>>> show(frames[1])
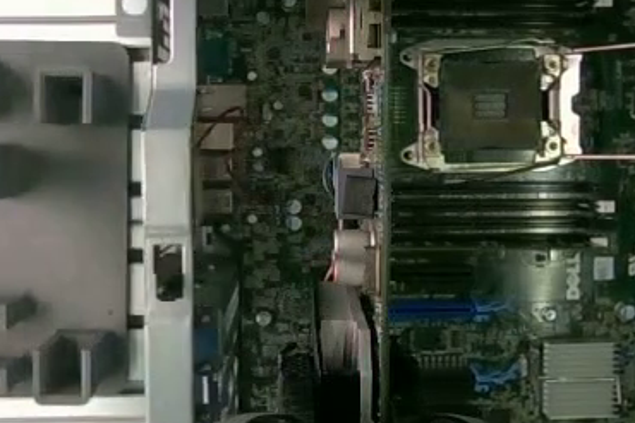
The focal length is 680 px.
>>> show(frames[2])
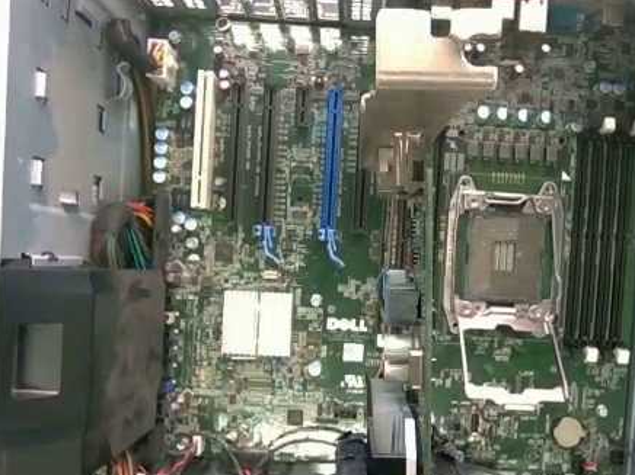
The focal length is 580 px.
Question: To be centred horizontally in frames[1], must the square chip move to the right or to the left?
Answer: left

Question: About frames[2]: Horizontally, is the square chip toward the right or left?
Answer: right

